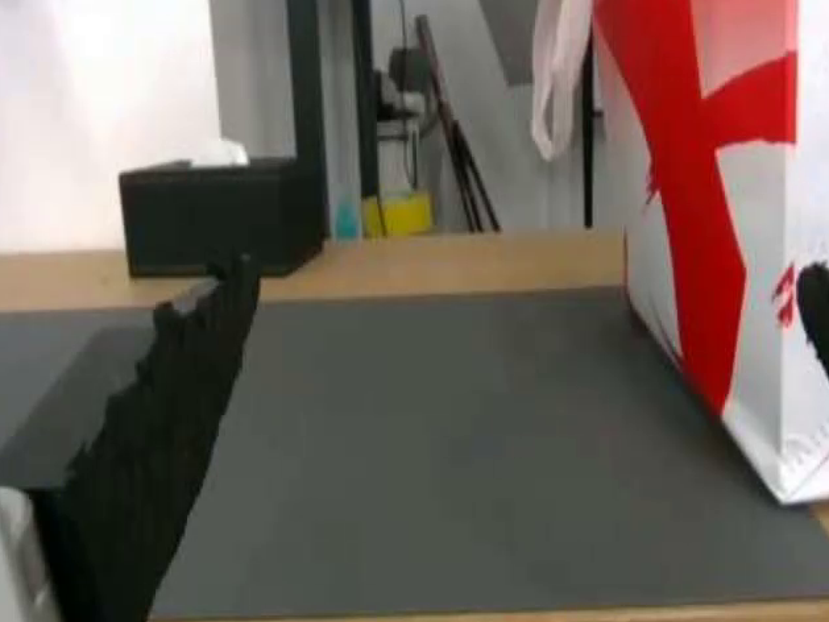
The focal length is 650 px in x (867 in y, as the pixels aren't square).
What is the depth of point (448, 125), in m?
2.54
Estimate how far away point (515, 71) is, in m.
2.13
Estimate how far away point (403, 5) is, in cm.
278.4
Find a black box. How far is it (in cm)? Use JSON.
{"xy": [193, 220], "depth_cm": 71.9}
